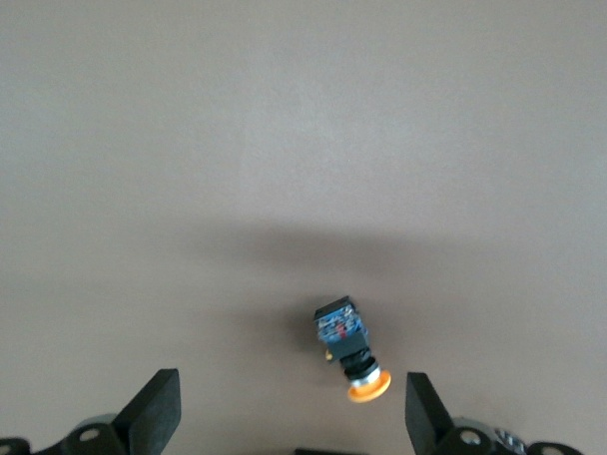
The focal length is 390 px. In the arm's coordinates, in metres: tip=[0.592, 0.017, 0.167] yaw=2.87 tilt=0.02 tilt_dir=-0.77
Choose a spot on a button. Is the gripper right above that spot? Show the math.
Button: at (350, 349)
Where the gripper would land: (311, 289)
Gap right in the image ≈ 0.032 m
Gap up in the image ≈ -0.041 m
Image right, in the arm's axes = (cos(yaw), sin(yaw)) = (cos(2.87), sin(2.87)) = (-0.963, 0.268)
Image up, in the arm's axes = (-sin(yaw), cos(yaw)) = (-0.268, -0.963)
Move = gap right * image right + gap up * image up = 0.032 * (-0.963, 0.268) + (-0.041) * (-0.268, -0.963) = (-0.020, 0.048) m
New position = tip + move = (0.592, 0.017) + (-0.020, 0.048) = (0.572, 0.065) m
Distance to move = sqrt((-0.020)^2 + 0.048^2) = 0.052 m
Lined up (within 0.02 m)? 0.052 >= 0.02, so no
